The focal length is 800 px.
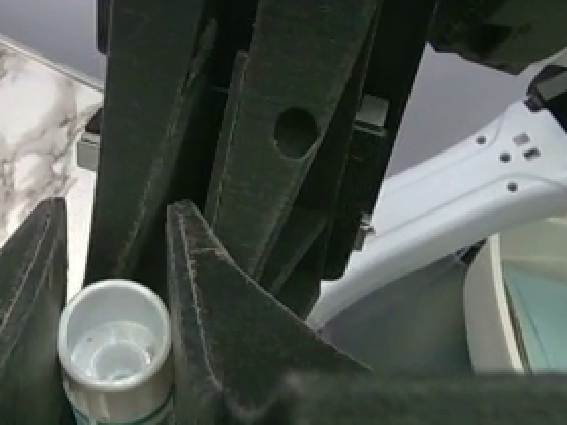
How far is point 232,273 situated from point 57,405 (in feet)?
0.102

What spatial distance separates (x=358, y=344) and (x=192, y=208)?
58.6 centimetres

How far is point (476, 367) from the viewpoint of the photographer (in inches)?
28.11

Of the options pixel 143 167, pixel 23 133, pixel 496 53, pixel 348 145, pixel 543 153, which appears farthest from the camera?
pixel 23 133

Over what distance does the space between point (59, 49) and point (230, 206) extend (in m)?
0.666

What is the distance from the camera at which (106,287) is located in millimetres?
131

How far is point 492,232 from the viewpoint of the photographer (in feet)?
1.662

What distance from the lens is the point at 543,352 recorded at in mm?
766

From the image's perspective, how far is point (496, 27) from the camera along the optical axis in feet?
0.888

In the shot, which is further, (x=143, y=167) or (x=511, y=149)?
(x=511, y=149)

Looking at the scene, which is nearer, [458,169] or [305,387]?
[305,387]

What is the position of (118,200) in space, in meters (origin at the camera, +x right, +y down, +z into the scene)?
(-0.033, -0.002, 0.158)

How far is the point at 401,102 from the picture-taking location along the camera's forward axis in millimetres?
193

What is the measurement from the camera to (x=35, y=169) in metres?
0.646

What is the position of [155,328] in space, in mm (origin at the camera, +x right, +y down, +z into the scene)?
(-21, 19, 131)

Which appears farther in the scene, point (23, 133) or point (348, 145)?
point (23, 133)

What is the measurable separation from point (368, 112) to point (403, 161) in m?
0.650

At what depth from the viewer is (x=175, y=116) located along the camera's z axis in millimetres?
154

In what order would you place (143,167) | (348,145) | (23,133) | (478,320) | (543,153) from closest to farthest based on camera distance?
(143,167)
(348,145)
(543,153)
(23,133)
(478,320)

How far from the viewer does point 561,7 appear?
27.4cm

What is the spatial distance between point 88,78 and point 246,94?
2.056 ft

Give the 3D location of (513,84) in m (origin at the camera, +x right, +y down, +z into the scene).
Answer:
(0.203, -0.117, 0.746)

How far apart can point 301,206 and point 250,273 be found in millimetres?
30
